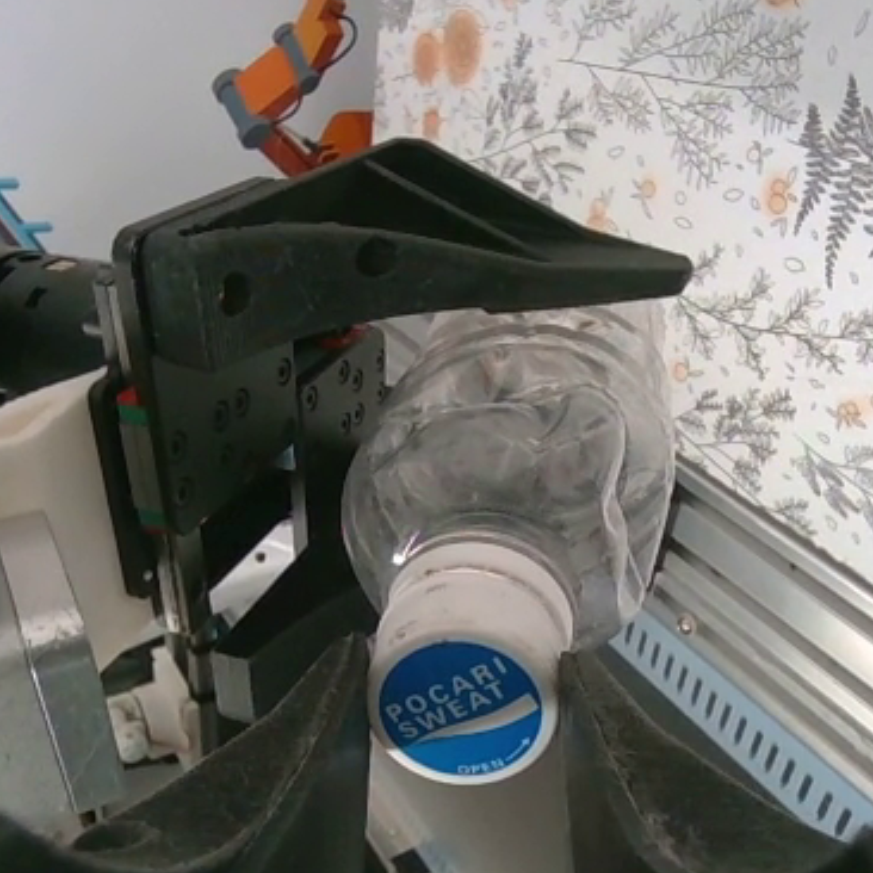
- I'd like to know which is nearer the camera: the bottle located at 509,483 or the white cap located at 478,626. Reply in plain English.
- Of the white cap located at 478,626 and the bottle located at 509,483, the one nearer the lens is the white cap.
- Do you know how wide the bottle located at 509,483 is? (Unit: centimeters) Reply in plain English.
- To fit around the bottle located at 509,483, the fingers should spread 6.2 centimeters.
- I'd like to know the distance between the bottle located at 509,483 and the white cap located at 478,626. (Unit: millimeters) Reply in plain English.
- As the crow flies, the bottle located at 509,483 to the white cap located at 478,626 is 43 millimeters.
